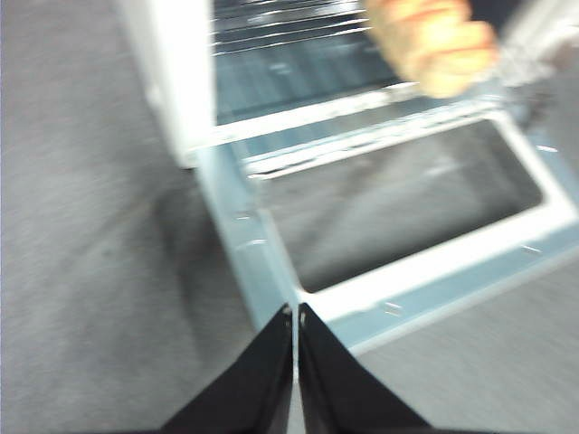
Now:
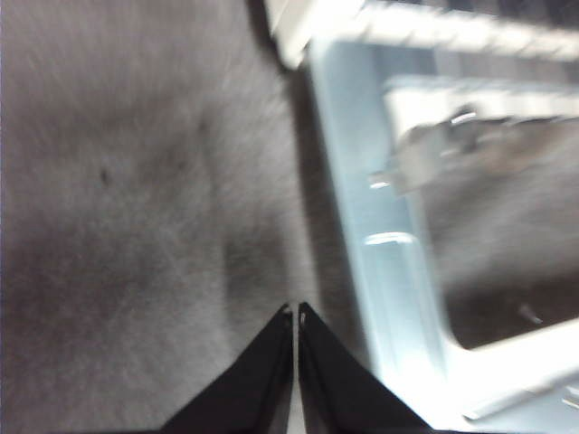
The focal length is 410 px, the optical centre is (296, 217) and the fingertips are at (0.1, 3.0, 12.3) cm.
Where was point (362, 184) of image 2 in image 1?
[232, 219]
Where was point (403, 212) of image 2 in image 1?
[259, 230]
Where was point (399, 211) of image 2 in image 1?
[256, 229]
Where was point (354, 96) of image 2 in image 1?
[224, 173]
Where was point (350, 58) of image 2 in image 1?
[221, 153]
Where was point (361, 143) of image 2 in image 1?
[229, 197]
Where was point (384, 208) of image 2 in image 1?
[247, 228]
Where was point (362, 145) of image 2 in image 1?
[229, 197]
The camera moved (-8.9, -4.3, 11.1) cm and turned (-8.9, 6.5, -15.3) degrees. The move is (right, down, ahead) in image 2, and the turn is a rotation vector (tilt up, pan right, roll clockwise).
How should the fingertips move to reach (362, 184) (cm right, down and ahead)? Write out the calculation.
In image 1: (232, 219)
Lens distortion: small
With the camera's turn undone = (232, 219) rotated by (8.9, -6.5, 15.3) degrees = (193, 131)
Disparity in x = 193 − 362 = -169 px
Pixels from centre = 193 − 296 = -103 px
Depth = (focal length × move right − pixels from centre × move ahead) / disparity = (410 × (-8.9) − (-103) × 11.1) / (-169) = (-3649 − (-1143.3)) / (-169) = -2505.7 / (-169) = 14.8 cm
Right of the camera = (x − centre x) × depth / focal length = (362 − 296) × 14.8 / 410 = 2.4 cm
Down from the camera = (y − centre y) × depth / focal length = (184 − 217) × 14.8 / 410 = -1.2 cm
Offset = (right, down, depth) − fingertips = (2.4, -1.2, 14.8) − (0.1, 3.0, 12.3) = (2.3, -4.2, 2.5) cm
Is that point where the fingertips would close? no
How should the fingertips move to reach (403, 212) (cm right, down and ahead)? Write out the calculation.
In image 1: (259, 230)
Lens distortion: small
With the camera's turn undone = (259, 230) rotated by (8.9, -6.5, 15.3) degrees = (218, 150)
Disparity in x = 218 − 403 = -185 px
Pixels from centre = 218 − 296 = -78 px
Depth = (focal length × move right − pixels from centre × move ahead) / disparity = (410 × (-8.9) − (-78) × 11.1) / (-185) = (-3649 − (-865.8)) / (-185) = -2783.2 / (-185) = 15.0 cm
Right of the camera = (x − centre x) × depth / focal length = (403 − 296) × 15.0 / 410 = 3.9 cm
Down from the camera = (y − centre y) × depth / focal length = (212 − 217) × 15.0 / 410 = -0.2 cm
Offset = (right, down, depth) − fingertips = (3.9, -0.2, 15.0) − (0.1, 3.0, 12.3) = (3.8, -3.2, 2.7) cm
Is that point where the fingertips would close? no
